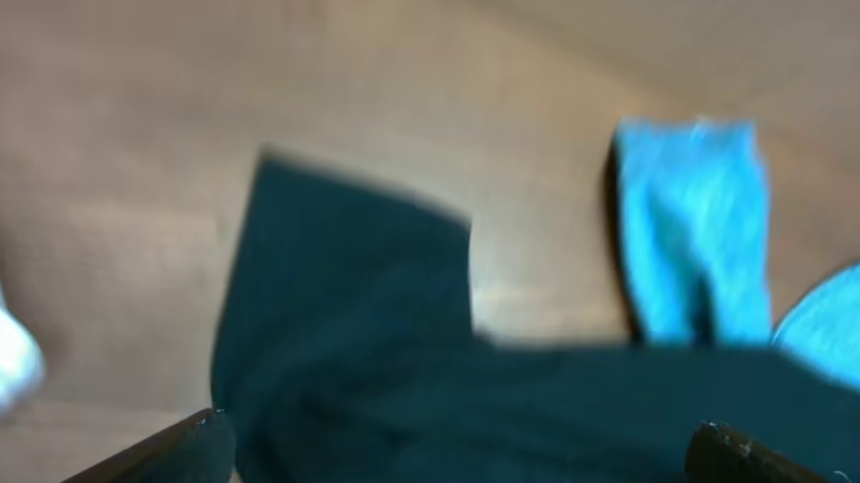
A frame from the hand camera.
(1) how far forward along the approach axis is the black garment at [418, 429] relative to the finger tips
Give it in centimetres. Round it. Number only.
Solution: 17
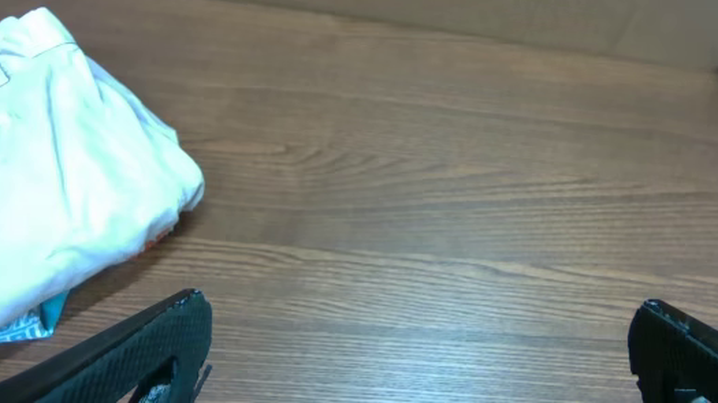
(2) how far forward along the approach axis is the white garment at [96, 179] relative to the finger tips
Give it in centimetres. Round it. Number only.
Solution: 22
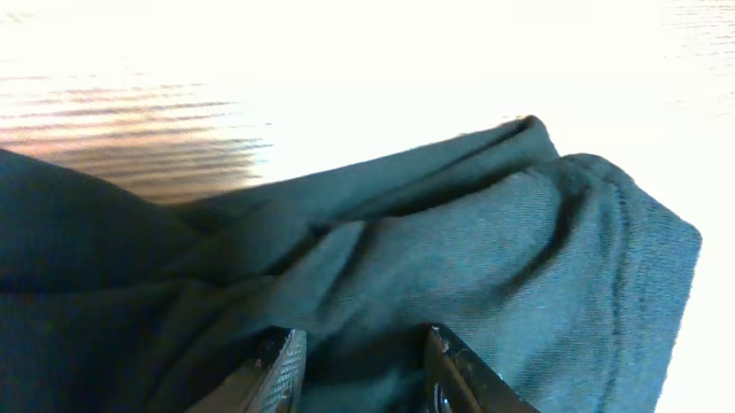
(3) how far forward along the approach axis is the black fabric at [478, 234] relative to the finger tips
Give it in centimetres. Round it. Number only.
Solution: 4
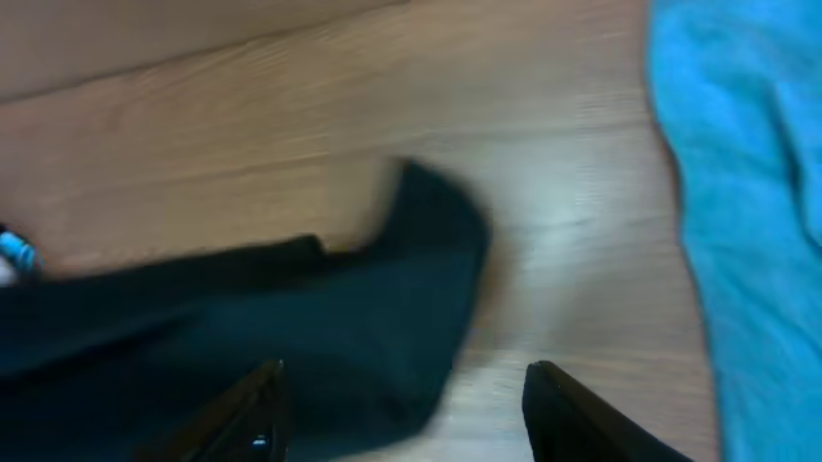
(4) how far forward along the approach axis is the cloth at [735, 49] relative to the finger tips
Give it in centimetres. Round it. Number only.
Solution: 28
